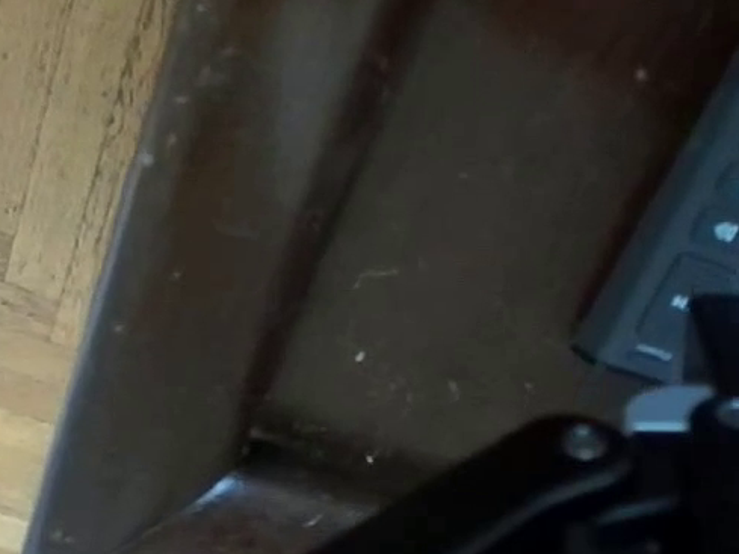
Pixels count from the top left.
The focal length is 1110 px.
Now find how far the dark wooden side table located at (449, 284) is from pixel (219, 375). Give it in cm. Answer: 4.6 cm
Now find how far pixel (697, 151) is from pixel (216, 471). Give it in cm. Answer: 12.0 cm
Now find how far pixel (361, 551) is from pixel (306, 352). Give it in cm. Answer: 12.6 cm
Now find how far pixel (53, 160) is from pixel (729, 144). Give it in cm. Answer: 91.8 cm
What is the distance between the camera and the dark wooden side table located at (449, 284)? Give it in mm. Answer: Around 214 mm.
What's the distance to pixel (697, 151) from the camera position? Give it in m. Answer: It's 0.173 m away.
